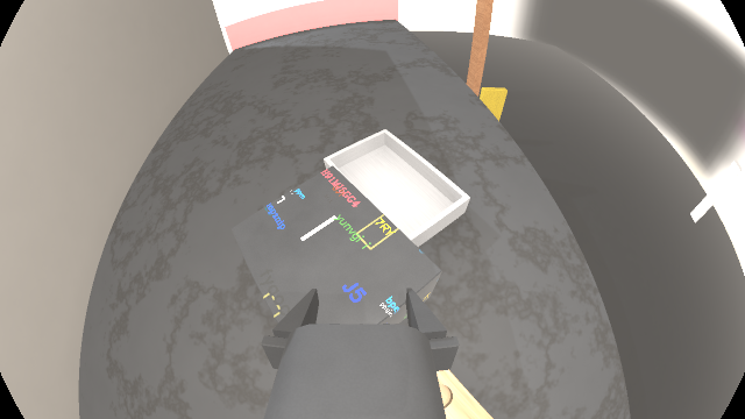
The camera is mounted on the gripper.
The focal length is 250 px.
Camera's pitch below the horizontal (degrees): 54 degrees
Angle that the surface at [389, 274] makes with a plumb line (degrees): 90 degrees
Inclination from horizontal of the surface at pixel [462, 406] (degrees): 0 degrees
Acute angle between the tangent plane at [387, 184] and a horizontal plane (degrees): 0 degrees
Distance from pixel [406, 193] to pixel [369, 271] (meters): 0.132 meters
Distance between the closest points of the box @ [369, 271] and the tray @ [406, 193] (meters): 0.005 meters
